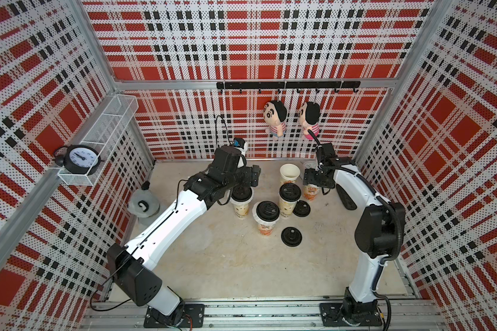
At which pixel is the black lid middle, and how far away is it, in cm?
(267, 210), 81.1 cm
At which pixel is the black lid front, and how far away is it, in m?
(291, 236), 0.926 m
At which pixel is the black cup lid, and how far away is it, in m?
(242, 192), 0.863 m
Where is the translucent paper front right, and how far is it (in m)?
(257, 218), 0.809 m
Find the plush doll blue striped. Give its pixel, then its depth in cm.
(274, 116), 93.3 cm
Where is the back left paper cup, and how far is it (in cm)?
(288, 172), 97.7 cm
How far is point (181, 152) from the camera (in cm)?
124.9
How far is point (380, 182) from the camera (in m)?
1.08
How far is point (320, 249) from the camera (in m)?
0.91
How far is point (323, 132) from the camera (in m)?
1.16
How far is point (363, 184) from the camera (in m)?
0.59
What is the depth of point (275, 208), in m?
0.82
